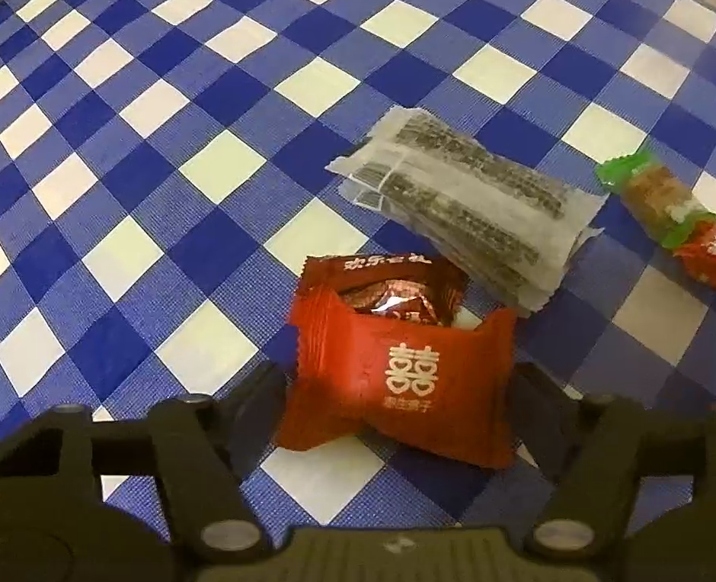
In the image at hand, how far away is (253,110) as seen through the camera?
0.760ft

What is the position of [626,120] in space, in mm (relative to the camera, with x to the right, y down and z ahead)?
(111, -69, 210)

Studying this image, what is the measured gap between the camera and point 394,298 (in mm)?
176

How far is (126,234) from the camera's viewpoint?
21.2 centimetres

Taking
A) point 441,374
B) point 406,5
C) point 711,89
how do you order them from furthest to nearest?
point 406,5 → point 711,89 → point 441,374

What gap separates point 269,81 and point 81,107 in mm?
99

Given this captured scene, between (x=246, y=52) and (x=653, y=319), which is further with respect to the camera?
(x=246, y=52)

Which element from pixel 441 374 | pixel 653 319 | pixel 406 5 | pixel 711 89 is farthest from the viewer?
pixel 406 5

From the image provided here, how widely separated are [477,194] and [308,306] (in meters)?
0.06

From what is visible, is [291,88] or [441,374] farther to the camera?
[291,88]

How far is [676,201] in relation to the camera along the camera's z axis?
17.7 cm

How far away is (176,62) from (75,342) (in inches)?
5.61

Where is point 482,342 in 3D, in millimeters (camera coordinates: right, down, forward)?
(34, 14, 156)

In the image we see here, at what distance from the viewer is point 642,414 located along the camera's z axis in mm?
90

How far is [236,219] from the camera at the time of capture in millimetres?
209

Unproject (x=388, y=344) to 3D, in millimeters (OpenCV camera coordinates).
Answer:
(8, 14, 154)

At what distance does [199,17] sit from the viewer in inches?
10.45

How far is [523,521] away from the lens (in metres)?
0.15

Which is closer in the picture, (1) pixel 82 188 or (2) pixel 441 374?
(2) pixel 441 374

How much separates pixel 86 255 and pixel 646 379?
0.689 feet

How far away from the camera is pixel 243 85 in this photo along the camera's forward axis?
0.24 meters

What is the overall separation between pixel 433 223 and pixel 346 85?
0.09 m

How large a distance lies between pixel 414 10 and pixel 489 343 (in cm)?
17.7
